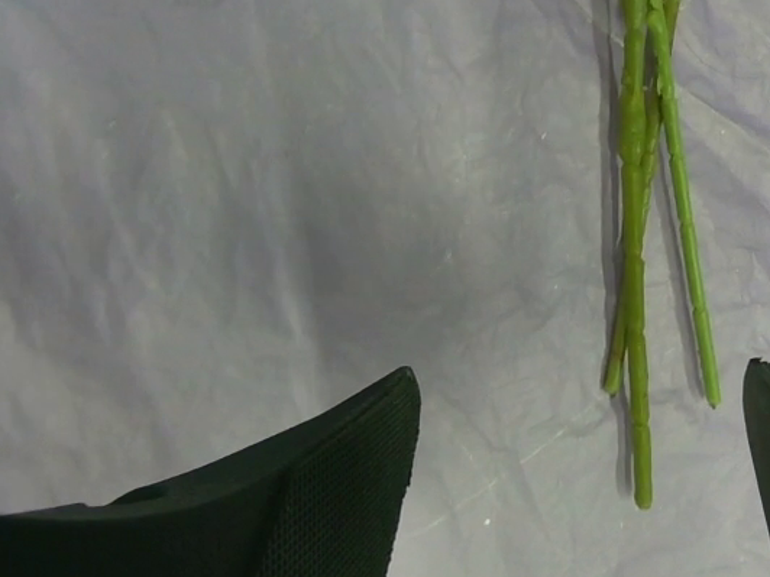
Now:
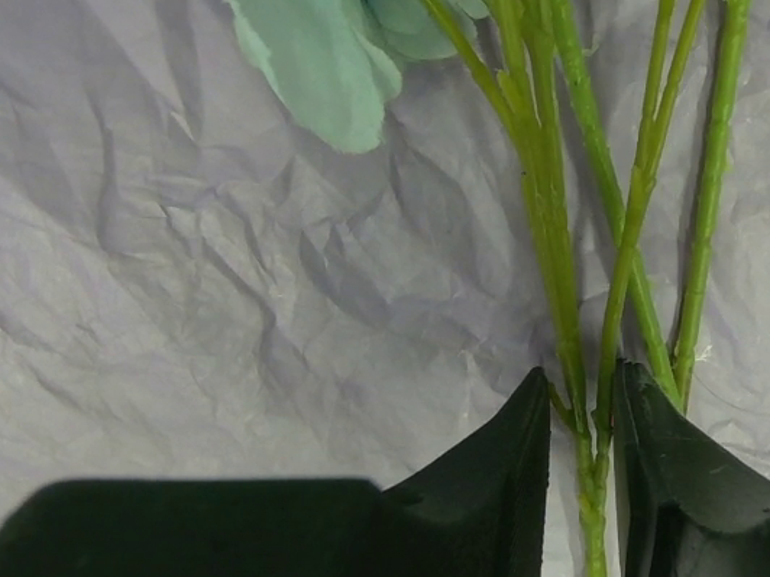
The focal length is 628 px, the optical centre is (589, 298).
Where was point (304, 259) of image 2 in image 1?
out of view
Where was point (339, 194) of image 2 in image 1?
out of view
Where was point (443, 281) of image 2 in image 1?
out of view
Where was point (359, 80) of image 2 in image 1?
out of view
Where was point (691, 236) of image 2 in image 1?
out of view
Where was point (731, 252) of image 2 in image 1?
out of view
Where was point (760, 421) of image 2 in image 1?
[722, 79]
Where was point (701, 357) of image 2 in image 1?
[684, 7]
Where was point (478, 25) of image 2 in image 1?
out of view
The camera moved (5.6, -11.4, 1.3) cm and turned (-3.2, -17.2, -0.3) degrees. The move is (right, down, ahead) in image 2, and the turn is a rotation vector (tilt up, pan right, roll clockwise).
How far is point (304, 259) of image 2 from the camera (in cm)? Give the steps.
In image 1: out of view, so can't triangulate
Depth ≈ 12.6 cm
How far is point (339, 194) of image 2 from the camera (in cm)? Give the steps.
In image 1: out of view, so can't triangulate
Depth ≈ 12.5 cm
